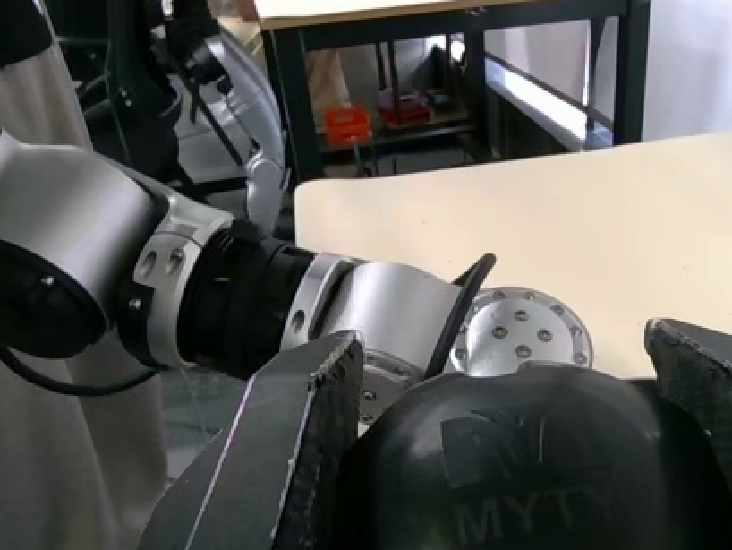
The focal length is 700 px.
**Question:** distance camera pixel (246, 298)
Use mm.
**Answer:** 284 mm

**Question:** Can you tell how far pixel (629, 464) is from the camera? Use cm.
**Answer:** 6.9 cm

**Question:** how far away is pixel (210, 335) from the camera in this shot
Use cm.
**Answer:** 28.7 cm

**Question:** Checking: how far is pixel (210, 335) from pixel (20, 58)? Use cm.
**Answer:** 55.5 cm

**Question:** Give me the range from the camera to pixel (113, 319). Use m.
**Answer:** 0.293 m

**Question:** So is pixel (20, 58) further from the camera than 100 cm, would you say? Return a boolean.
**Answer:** False

